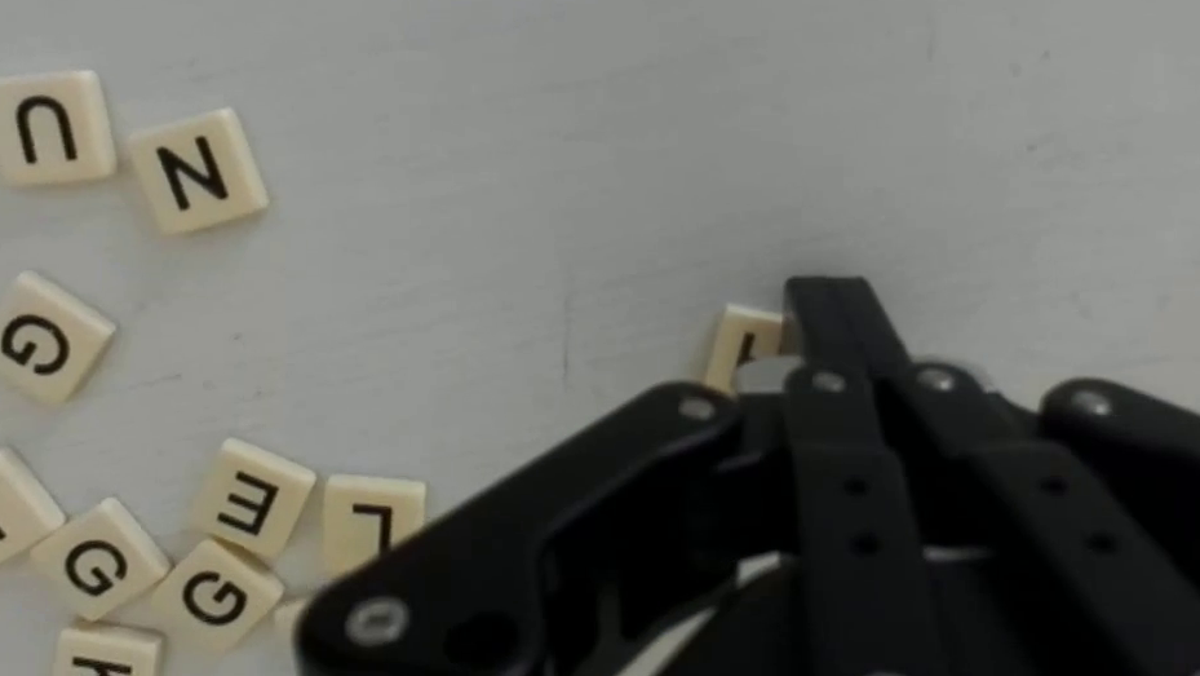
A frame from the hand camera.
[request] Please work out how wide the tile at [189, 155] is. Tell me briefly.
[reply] About 2.0 centimeters.
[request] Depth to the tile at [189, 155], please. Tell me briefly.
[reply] 16.9 centimeters.
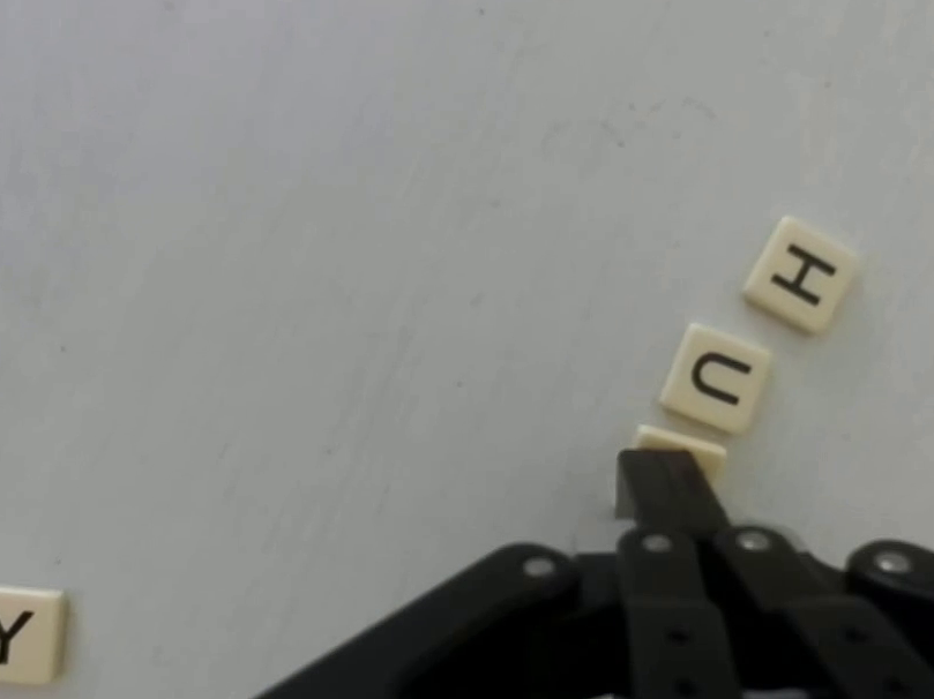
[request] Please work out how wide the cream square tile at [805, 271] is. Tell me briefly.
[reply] About 1.9 centimeters.
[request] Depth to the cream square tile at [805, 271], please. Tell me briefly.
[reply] 18.0 centimeters.
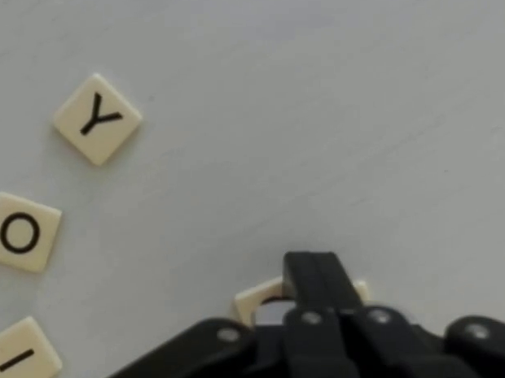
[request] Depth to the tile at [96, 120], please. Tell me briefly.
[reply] 16.4 centimeters.
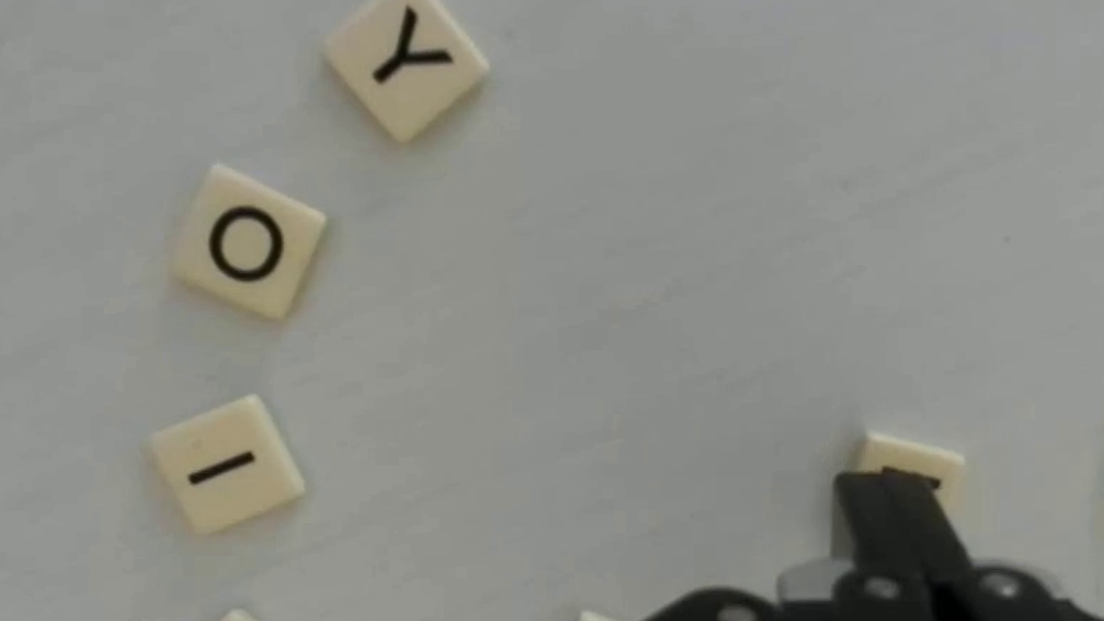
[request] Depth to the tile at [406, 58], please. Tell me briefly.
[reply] 15.9 centimeters.
